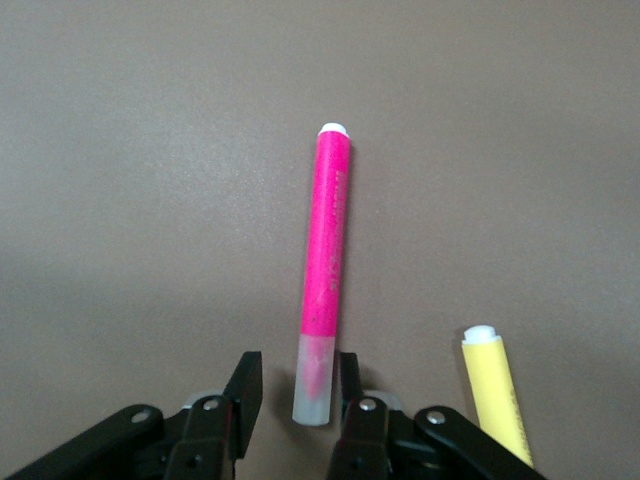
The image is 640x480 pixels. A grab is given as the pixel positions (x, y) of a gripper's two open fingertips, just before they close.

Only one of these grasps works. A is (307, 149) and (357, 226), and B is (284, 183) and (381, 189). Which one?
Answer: B

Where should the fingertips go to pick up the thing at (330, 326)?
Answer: [[285, 264], [366, 269]]

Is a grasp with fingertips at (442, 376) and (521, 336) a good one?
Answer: Yes

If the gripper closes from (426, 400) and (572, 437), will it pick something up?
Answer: Yes

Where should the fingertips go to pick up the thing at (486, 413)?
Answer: [[441, 394], [540, 380]]

